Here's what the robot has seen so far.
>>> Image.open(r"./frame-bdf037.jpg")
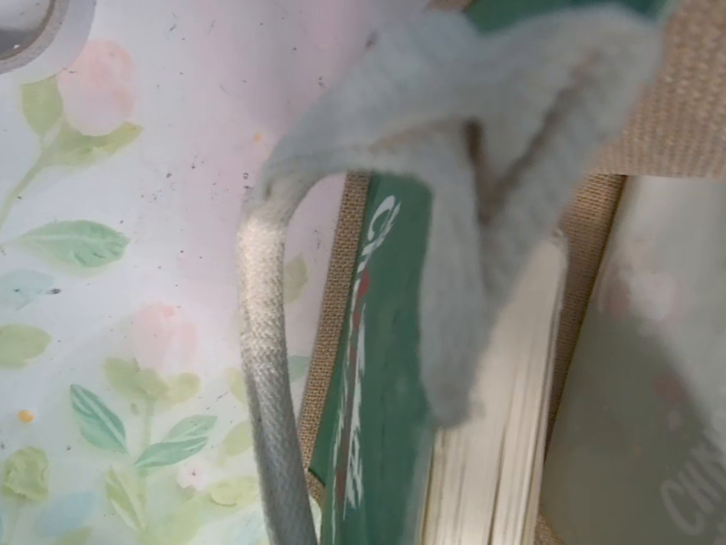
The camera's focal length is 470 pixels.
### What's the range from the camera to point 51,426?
I'd estimate 0.295 m.

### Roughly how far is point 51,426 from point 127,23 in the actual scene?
Around 0.223 m, point to point.

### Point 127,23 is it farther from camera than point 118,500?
No.

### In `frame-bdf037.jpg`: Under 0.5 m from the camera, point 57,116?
Yes.

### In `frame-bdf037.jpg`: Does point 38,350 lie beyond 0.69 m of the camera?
No.

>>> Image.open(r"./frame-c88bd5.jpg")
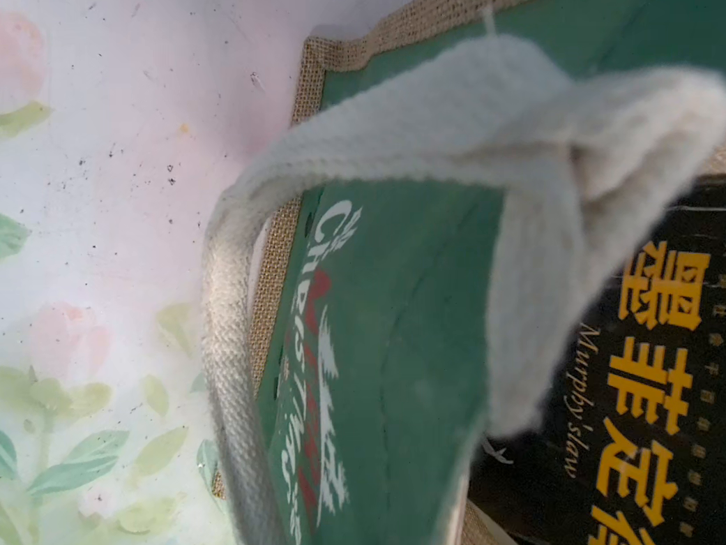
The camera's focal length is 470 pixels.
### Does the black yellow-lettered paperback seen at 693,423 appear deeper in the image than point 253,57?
No.

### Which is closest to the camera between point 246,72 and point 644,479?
Should be point 644,479.

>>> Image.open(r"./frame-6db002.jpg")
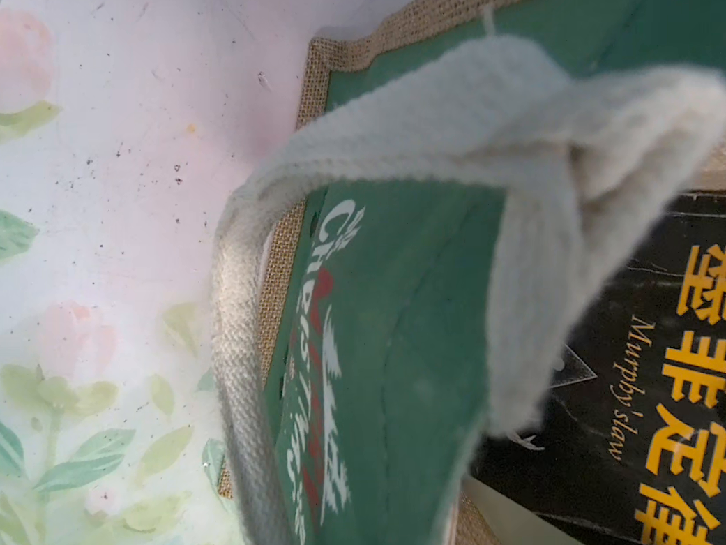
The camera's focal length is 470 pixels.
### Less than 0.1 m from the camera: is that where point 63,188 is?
No.

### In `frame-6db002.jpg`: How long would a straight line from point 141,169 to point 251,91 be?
Best guess: 0.069 m.

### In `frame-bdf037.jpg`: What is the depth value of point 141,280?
That's 0.279 m.

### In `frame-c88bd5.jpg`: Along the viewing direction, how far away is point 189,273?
Its depth is about 0.265 m.

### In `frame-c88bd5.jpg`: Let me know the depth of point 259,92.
0.258 m or so.

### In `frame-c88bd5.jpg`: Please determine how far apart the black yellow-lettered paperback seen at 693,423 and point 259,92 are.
Roughly 0.245 m.

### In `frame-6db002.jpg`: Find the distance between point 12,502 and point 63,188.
Roughly 0.163 m.

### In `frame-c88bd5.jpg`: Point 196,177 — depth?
I'd estimate 0.258 m.

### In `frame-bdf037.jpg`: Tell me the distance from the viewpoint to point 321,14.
It's about 0.253 m away.

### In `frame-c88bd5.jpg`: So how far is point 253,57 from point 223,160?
I'd say 0.053 m.

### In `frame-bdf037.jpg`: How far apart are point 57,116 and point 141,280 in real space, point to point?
My estimate is 0.090 m.

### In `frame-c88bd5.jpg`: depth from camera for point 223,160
About 0.260 m from the camera.

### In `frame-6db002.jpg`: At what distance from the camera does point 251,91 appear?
I'd say 0.257 m.

